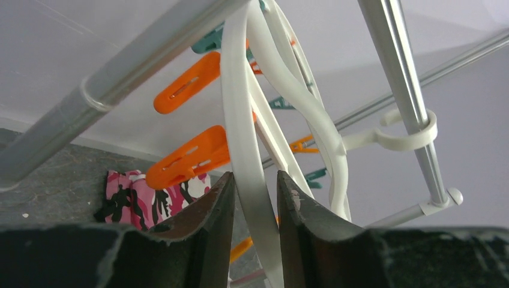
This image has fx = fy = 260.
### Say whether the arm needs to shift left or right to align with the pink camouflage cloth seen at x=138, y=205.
Left

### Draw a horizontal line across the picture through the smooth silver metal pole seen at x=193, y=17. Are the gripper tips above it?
No

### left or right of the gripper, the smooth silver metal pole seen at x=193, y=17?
Left

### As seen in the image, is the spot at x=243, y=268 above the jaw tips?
No

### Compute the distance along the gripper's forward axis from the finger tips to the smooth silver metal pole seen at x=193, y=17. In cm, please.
4.4cm

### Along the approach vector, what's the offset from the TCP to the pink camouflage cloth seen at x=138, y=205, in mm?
155mm

